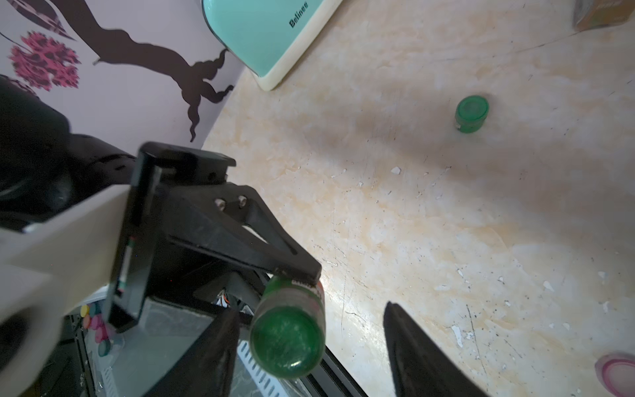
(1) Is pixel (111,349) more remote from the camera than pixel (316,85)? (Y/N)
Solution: Y
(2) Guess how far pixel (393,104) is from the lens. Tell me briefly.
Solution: 35.7 cm or so.
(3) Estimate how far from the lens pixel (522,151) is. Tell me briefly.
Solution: Pixel (522,151) sits about 26.9 cm away.
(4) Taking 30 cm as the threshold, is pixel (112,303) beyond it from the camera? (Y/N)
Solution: N
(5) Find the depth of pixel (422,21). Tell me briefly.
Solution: About 36.2 cm.
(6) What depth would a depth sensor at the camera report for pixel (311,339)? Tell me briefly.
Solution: 9.1 cm or so.
